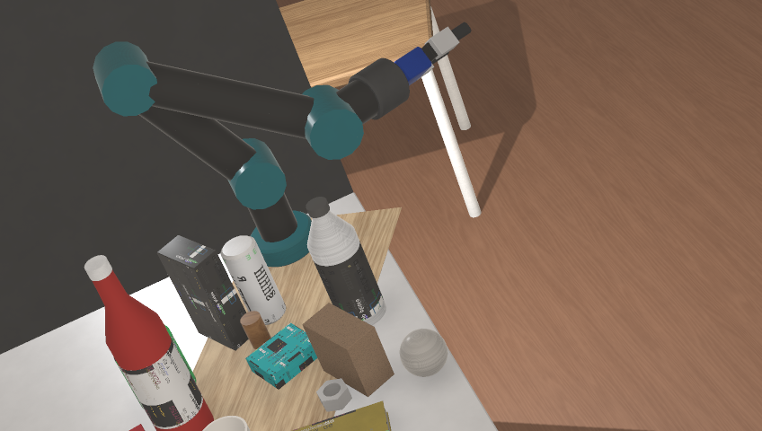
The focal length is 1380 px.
- Give an estimate of the overall length of the can at (252, 278). [cm] Leave out the unit.
= 14
- 2.8 centimeters wide hole, the ball pass or not
= No.
- I'm about to grab the can at (252, 278). How wide is it in cm? Leave out the unit.
= 5
